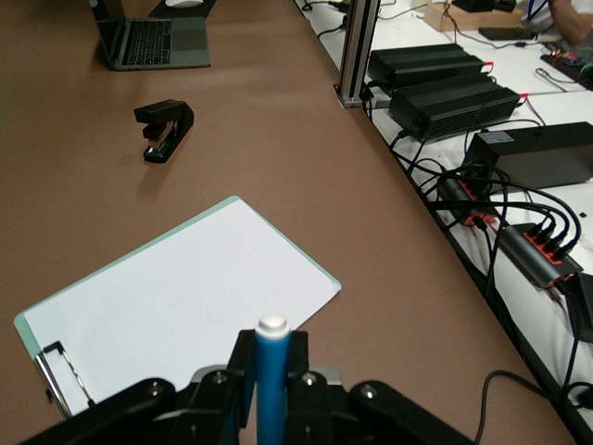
camera to the blue marker located at [270, 382] longer than camera to the spot at pixel [487, 360]? No
camera to the spot at pixel [113, 102] longer than camera to the spot at pixel [290, 323]? Yes
camera to the spot at pixel [580, 301] longer than camera to the spot at pixel [364, 374]? Yes
camera to the spot at pixel [347, 205] longer than camera to the spot at pixel [216, 58]? No
